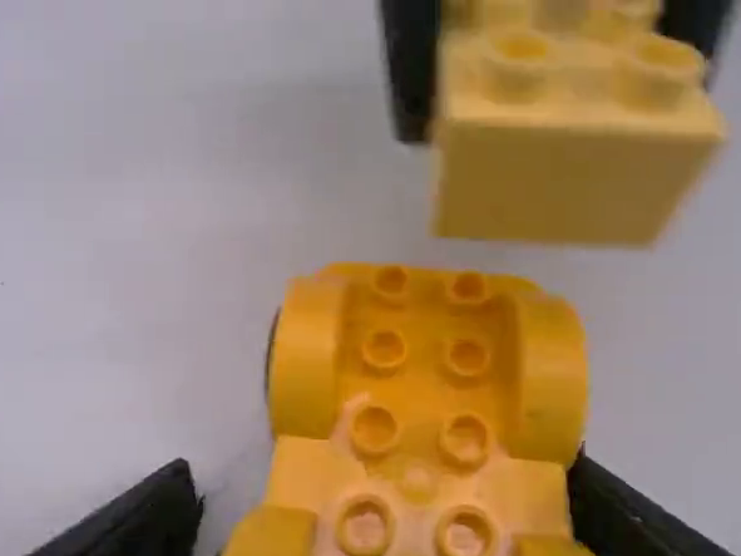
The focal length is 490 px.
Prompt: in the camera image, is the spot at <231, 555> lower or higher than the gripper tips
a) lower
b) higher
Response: a)

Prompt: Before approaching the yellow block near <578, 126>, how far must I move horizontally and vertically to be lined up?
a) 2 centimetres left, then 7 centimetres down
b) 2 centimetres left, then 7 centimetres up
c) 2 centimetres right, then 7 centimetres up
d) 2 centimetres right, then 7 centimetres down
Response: c)

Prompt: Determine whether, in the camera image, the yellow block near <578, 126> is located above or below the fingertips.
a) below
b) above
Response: b)

